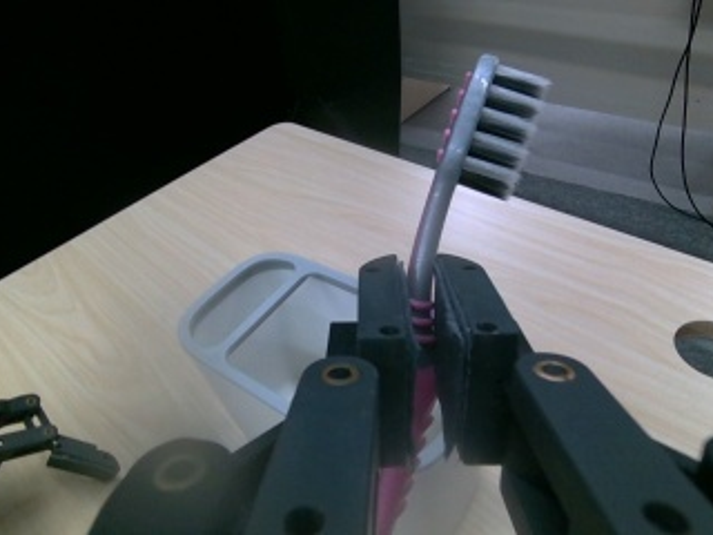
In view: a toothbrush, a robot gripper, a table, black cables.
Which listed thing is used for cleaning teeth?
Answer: Toothbrush
Need depth of the toothbrush near column 480, row 123 from the camera. Use centimetres. Leave out the unit.
Answer: 10.3
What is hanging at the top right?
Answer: Thin black cables are hanging there.
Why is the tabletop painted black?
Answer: It isn't; it's light wood-coloured.
How far do you reckon the toothbrush near column 480, row 123 is from the point near column 248, row 324? Use centimetres. Leave out the unit.
Answer: 17.0
